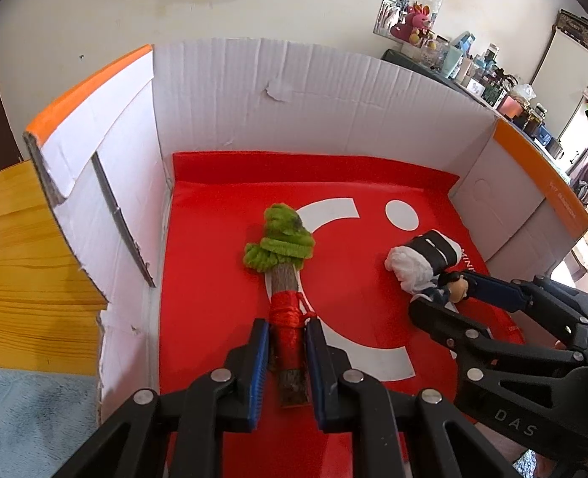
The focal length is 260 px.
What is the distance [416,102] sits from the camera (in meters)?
0.166

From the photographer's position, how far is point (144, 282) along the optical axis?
0.407 ft

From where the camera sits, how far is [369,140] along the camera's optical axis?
0.628 ft

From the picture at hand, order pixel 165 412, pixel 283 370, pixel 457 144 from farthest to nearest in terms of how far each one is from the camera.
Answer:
1. pixel 457 144
2. pixel 283 370
3. pixel 165 412

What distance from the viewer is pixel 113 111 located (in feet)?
0.241

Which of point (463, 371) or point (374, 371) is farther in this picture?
point (374, 371)

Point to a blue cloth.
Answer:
[25,424]

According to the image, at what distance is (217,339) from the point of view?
4.80 inches

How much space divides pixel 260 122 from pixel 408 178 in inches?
5.60

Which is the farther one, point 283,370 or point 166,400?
point 283,370

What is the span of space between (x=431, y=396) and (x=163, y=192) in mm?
181

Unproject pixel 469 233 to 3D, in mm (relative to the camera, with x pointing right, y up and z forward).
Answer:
(174, 9, 213)

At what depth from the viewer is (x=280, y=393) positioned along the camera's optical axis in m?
0.095

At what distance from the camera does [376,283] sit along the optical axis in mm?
161

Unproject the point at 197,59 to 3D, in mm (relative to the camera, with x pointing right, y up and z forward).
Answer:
(-58, 113, 125)

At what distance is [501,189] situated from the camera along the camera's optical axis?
0.582 feet

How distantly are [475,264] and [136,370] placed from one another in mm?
257

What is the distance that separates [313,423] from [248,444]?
0.033 meters
